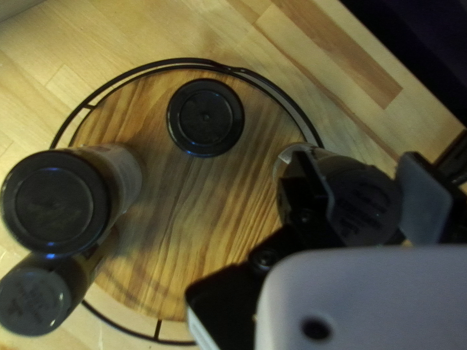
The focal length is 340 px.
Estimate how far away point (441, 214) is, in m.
0.122
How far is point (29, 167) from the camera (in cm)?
16.4
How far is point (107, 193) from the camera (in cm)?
17.1
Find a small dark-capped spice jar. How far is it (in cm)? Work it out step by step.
Pixel: (70, 189)
Edges: (66, 148), (77, 252)
Span in the image = sqrt((77 - 66)^2 + (252 - 148)^2) = 105 px
Real span: about 5.2 cm
Depth = focal length * real span / span in the image = 340 * 5.2 / 105 = 16.8 cm
